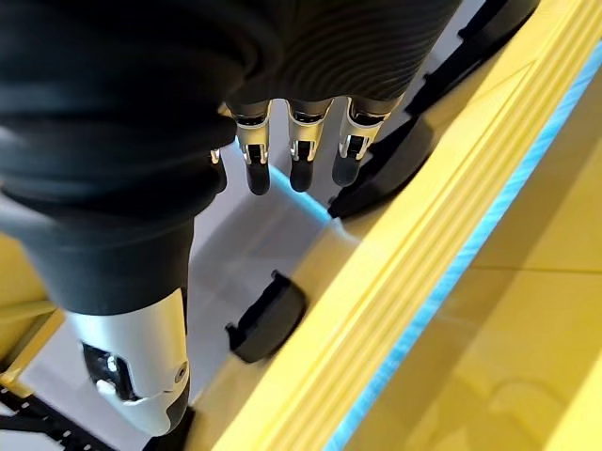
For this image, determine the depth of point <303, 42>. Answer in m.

about 0.070 metres

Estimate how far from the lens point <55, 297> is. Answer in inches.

about 2.4 inches

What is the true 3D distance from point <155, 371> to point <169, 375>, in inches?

about 0.2 inches

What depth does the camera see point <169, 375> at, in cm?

about 7.6 centimetres

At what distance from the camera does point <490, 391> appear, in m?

about 0.378 metres

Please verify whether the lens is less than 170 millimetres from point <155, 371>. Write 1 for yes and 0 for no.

1

